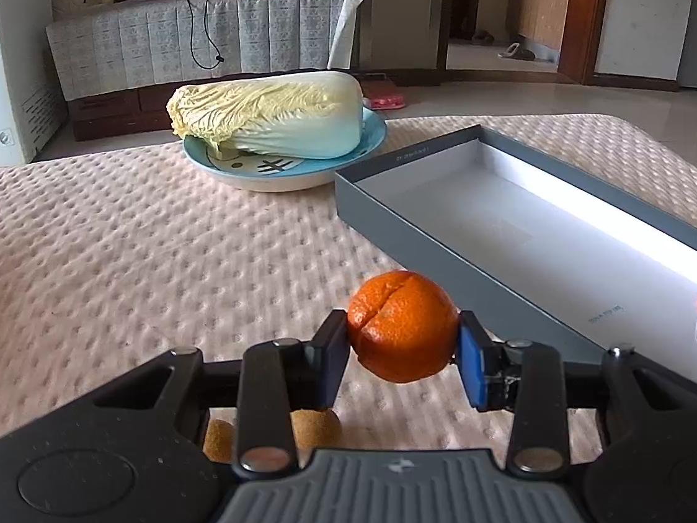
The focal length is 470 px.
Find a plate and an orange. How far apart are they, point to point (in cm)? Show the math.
Plate: at (296, 175), depth: about 36.4 cm
Orange: at (402, 321), depth: about 13.9 cm
Gap in the image plane: about 10.6 cm
Depth gap = 36.4 - 13.9 = 22.5 cm
Distance = sqrt(gap in the image plane^2 + depth gap^2) = sqrt(10.6^2 + 22.5^2) = 24.9 cm
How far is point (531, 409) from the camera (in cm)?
7.5
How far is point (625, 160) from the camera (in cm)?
51.2
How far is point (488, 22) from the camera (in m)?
3.36
